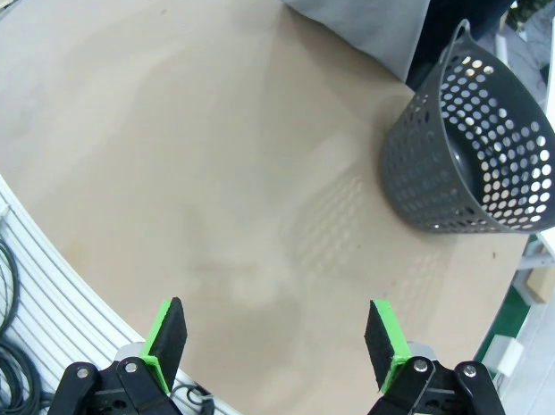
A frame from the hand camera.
### Distance from camera to pixel (259, 291): does it exceed 1 m? Yes or no?
No.

### Which has the larger depth value, pixel (465, 53) or pixel (7, 273)?
Pixel (7, 273).

### How distant is pixel (141, 202) from pixel (465, 53)?
0.476 m.

### Need the farther of pixel (161, 59) and pixel (221, 335) from the camera.
Pixel (161, 59).

### What's the 3D distance pixel (268, 402) to pixel (161, 59)?
0.548 m.

